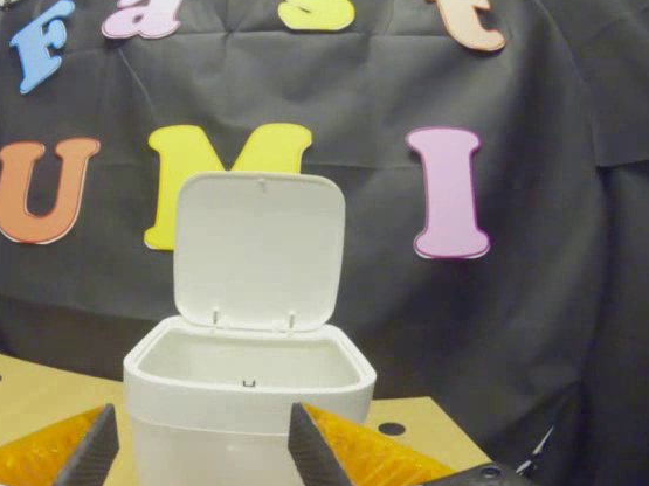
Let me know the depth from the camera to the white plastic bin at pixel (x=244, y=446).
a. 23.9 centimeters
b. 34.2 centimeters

a

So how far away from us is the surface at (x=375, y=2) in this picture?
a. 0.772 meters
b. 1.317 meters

a

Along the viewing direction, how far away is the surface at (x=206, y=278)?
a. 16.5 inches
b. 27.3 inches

a

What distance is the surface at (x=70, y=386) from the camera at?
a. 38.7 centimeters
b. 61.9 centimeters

b

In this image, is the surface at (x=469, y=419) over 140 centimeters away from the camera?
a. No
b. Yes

a

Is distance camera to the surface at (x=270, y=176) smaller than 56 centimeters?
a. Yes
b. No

a

